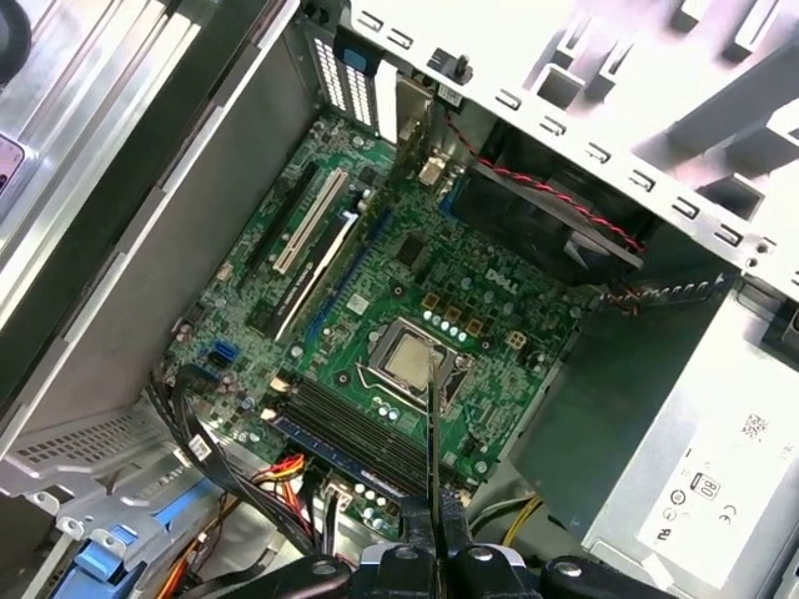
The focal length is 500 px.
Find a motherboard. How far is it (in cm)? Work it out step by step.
Position in the image: (351, 280)
Edges: (240, 238), (520, 427)
Apparent span = sqrt((520 - 240)^2 + (427 - 238)^2) = 338 px
Real span ≈ 24.6 cm
Distance = focal length * real span / apparent span = 500 * 24.6 / 338 = 36.4 cm
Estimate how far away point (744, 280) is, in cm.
21.8
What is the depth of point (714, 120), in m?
0.341
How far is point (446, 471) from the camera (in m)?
0.349
